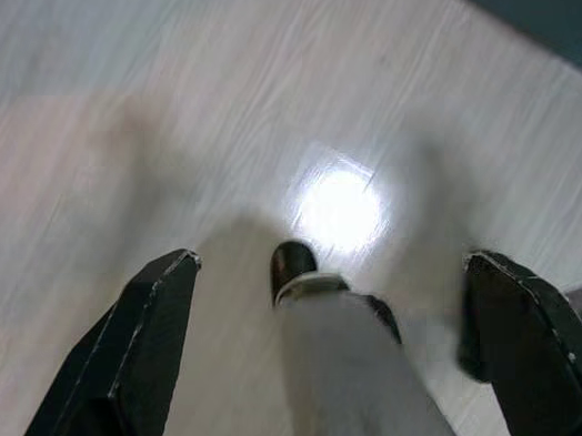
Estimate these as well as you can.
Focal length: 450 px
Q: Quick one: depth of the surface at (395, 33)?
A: 623 millimetres
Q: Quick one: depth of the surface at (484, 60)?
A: 632 millimetres
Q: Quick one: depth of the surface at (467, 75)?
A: 632 millimetres
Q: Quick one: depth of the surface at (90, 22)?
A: 611 millimetres
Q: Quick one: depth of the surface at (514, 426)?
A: 85 millimetres
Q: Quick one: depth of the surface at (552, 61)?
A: 634 millimetres
